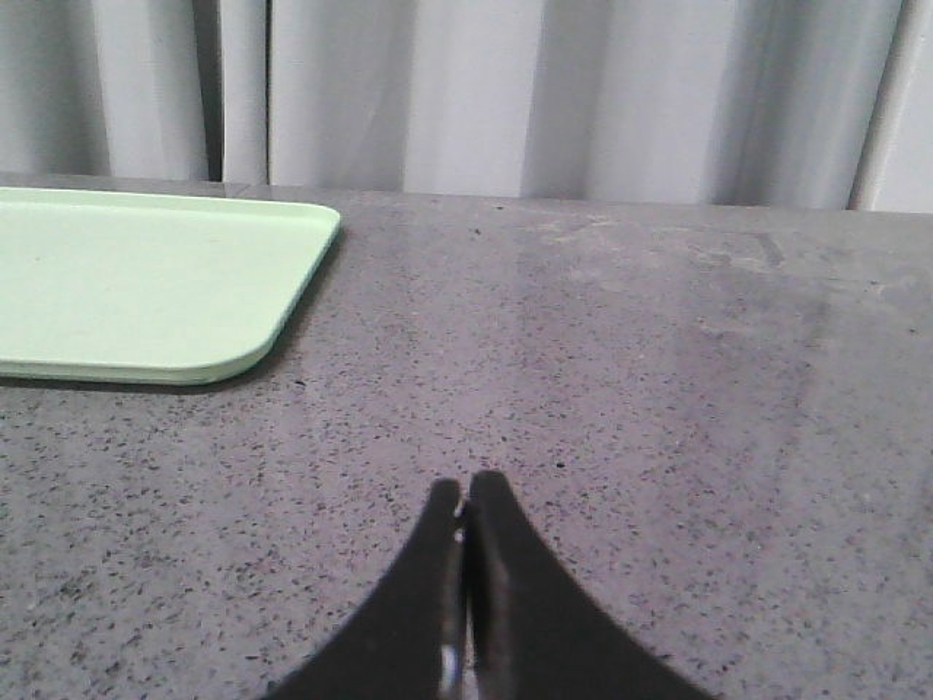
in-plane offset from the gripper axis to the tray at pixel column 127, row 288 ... Left 7.7 in and down 1.9 in
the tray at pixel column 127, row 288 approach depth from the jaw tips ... 11.6 in
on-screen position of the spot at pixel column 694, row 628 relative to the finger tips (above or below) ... Below
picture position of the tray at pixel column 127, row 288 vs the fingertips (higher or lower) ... Higher
